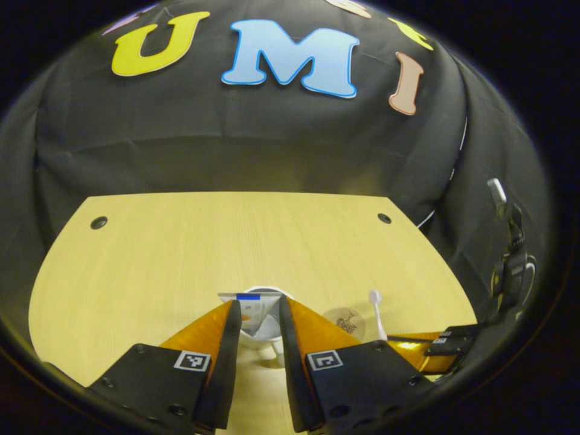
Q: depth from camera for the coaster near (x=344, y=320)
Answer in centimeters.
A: 29.6
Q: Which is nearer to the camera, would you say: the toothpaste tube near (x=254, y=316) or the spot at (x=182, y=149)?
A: toothpaste tube near (x=254, y=316)
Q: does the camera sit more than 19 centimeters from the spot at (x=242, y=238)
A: yep
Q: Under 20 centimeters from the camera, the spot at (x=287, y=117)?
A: nope
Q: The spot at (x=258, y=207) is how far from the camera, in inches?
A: 20.7
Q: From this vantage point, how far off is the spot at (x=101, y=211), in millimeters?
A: 352
